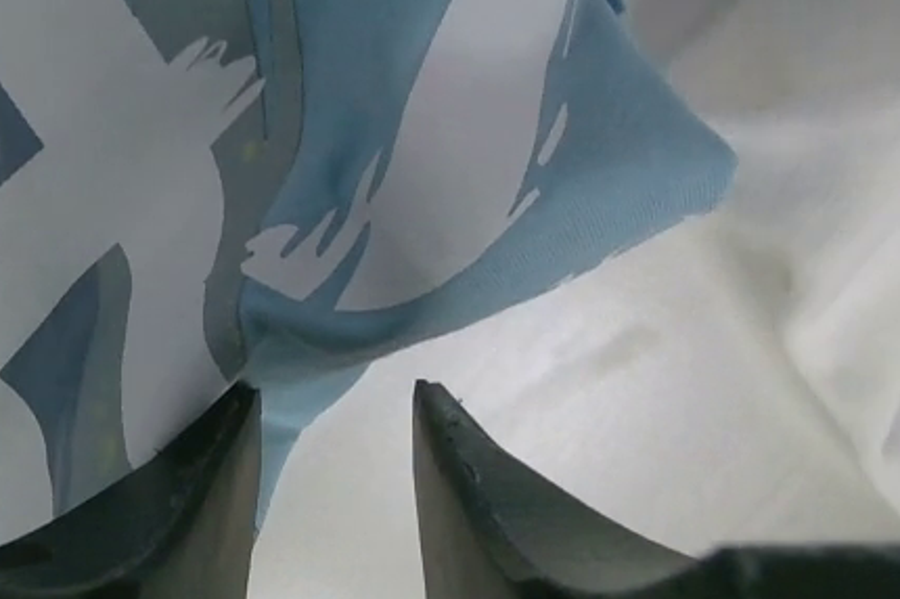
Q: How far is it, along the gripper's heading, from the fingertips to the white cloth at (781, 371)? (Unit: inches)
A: 1.2
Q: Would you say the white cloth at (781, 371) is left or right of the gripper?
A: right
